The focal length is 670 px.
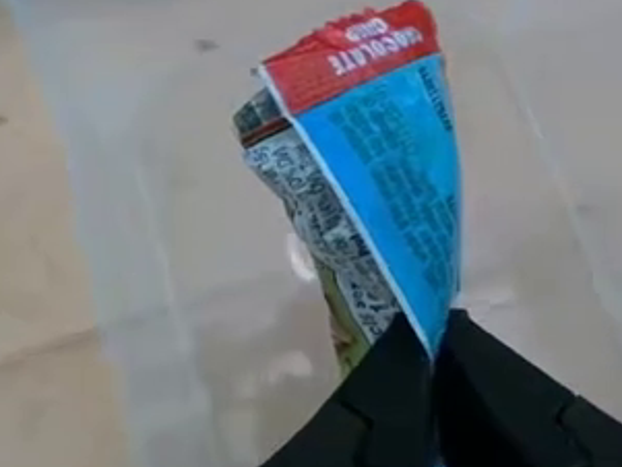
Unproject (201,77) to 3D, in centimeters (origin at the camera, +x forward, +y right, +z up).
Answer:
(21.2, -3.4, 4.9)

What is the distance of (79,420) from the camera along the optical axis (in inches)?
7.21

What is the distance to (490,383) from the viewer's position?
7.9cm

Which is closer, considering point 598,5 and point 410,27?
point 410,27

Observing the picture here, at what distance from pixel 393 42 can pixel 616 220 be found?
0.442 ft

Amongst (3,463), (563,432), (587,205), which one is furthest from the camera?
(587,205)

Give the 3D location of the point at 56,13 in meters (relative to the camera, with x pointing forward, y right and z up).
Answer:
(0.217, -0.080, 0.070)

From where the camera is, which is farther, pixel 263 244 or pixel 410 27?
pixel 263 244

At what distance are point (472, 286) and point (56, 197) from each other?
0.124m

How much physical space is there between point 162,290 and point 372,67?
115mm

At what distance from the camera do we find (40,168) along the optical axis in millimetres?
202

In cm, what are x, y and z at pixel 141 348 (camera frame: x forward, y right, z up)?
(18.8, -4.6, -3.1)

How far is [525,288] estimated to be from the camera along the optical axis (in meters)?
0.196

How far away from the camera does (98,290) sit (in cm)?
19.3

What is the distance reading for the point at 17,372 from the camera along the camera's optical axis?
186 millimetres

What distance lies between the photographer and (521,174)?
0.206m

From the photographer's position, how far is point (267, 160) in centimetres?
10.2

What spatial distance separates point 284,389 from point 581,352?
0.285 feet

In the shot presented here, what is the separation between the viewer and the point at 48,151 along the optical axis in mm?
204

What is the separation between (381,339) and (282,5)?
15.7 cm

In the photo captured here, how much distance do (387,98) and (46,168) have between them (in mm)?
137

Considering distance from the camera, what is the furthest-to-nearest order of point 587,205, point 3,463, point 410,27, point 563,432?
point 587,205
point 3,463
point 410,27
point 563,432

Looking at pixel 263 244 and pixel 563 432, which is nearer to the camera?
pixel 563 432
